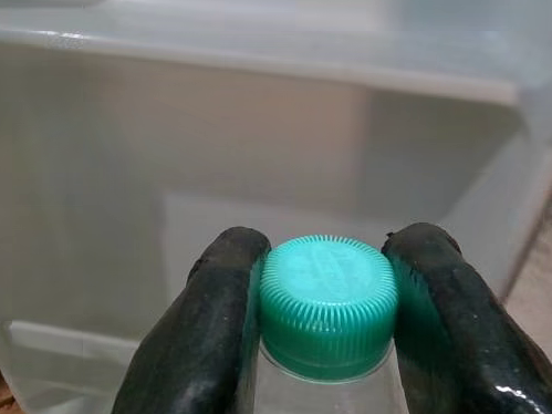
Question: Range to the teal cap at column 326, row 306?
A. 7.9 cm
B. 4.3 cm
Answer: A

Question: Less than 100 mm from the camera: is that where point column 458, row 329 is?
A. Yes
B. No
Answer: A

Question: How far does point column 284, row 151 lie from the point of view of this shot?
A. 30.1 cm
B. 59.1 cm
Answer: A

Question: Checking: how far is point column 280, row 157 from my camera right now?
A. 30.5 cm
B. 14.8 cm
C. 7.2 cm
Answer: A

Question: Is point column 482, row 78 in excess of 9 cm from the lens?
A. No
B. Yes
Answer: B

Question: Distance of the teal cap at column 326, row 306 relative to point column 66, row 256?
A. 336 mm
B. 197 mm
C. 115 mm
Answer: A

